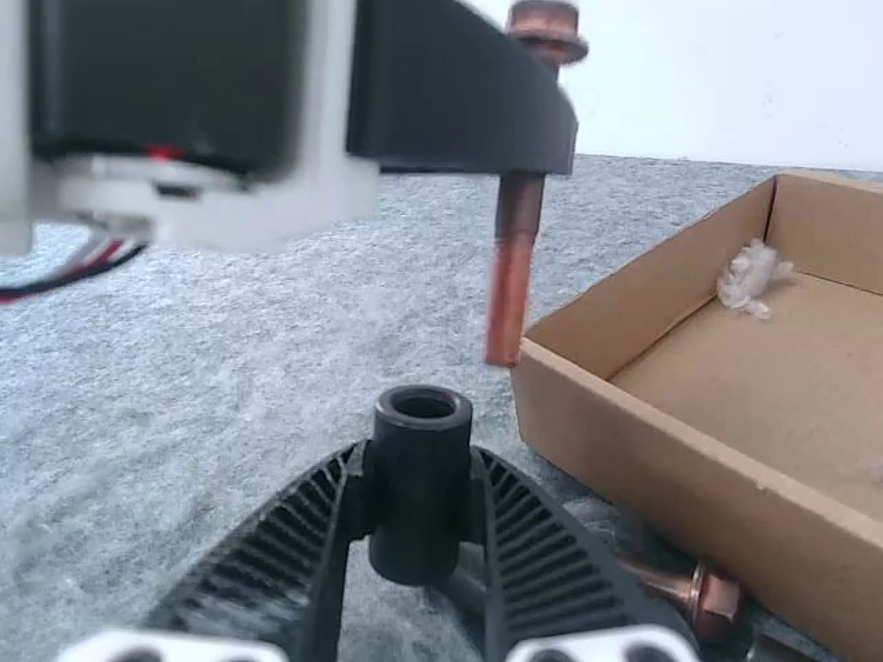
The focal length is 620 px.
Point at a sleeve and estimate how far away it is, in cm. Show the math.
Pixel: (421, 497)
Edge pixels: (416, 585), (421, 385)
Size in pixels = √((421 − 416)² + (585 − 385)²) = 200 px
Real size ≈ 3.8 cm
Depth = focal length × real size / size in pixels = 620 × 3.8 / 200 = 11.8 cm
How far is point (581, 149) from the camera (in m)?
0.496
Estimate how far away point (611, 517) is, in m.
0.167
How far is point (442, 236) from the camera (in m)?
0.378
